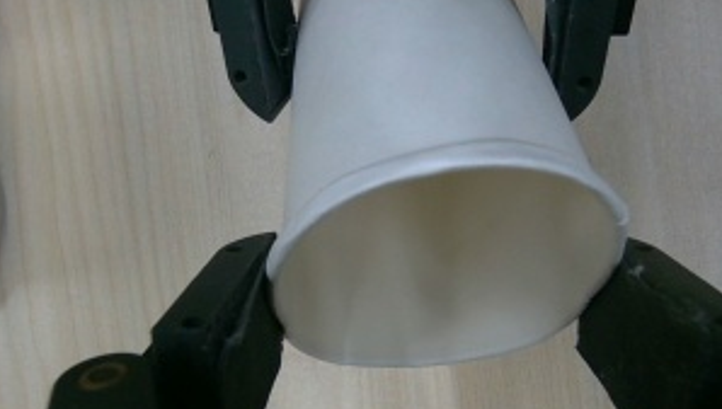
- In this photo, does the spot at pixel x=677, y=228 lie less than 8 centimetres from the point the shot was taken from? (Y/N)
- N
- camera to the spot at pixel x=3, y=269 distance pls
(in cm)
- approximately 22.6 centimetres
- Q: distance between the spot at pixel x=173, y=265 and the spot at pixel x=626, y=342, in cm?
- approximately 17.7 centimetres
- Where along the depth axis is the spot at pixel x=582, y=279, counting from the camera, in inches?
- approximately 3.2 inches
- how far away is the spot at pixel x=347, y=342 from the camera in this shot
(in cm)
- approximately 9.0 centimetres
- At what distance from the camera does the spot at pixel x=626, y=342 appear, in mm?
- approximately 79 millimetres
